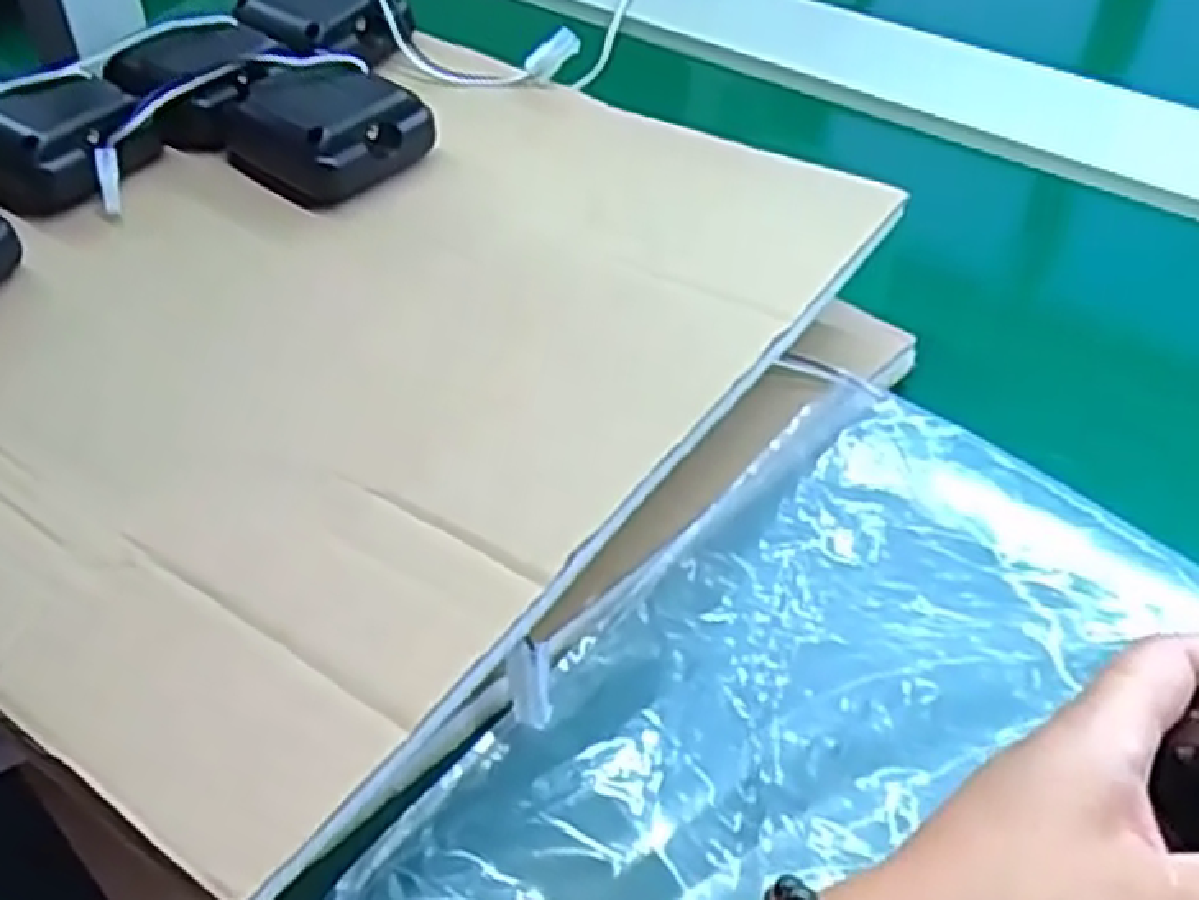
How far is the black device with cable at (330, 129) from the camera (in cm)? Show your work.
Edge pixels: (225, 137), (435, 137)
Actual size ~ 8.6 cm
Size in pixels = 435 - 225 = 210 px
Focal length ~ 1160 px
Depth = focal length * actual size / size in pixels = 1160 * 8.6 / 210 = 47.5 cm
